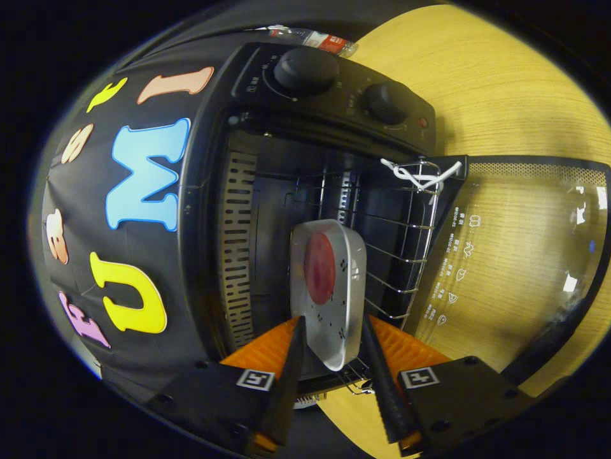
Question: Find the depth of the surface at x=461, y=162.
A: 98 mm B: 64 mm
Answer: A

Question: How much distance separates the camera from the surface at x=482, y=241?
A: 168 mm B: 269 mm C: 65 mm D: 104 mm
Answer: D

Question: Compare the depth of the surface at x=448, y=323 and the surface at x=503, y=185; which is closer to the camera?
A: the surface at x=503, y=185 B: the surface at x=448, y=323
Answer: A

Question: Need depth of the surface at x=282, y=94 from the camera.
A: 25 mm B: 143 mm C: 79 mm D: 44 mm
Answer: C

